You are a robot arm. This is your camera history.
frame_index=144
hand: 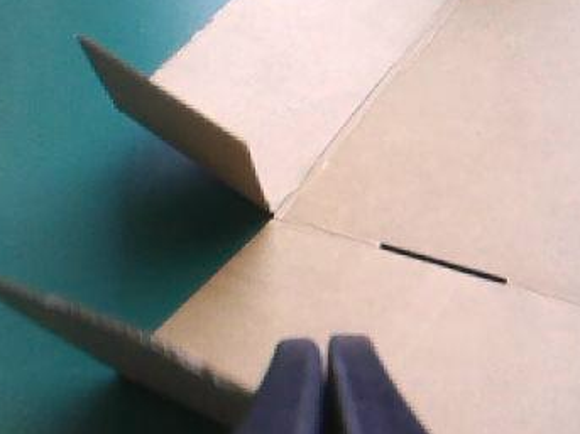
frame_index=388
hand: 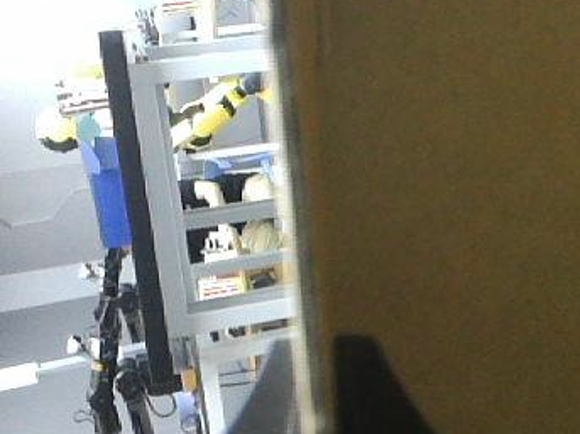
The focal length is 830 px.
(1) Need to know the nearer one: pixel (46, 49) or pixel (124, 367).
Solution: Pixel (124, 367) is nearer the lens.
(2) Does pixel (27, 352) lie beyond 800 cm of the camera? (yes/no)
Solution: no
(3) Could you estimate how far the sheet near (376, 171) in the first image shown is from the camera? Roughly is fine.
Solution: Estimated at 39 cm.
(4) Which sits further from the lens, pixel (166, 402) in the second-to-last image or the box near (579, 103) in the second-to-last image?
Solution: The farther one is the box near (579, 103) in the second-to-last image.
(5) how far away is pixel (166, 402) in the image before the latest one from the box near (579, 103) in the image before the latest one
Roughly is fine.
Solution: Close to 23 cm.
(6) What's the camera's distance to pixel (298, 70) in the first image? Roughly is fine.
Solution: Approximately 41 cm.
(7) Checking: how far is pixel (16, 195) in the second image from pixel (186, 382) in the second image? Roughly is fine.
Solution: 298 cm
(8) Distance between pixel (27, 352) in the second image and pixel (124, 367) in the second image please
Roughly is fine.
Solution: Estimated: 266 cm.
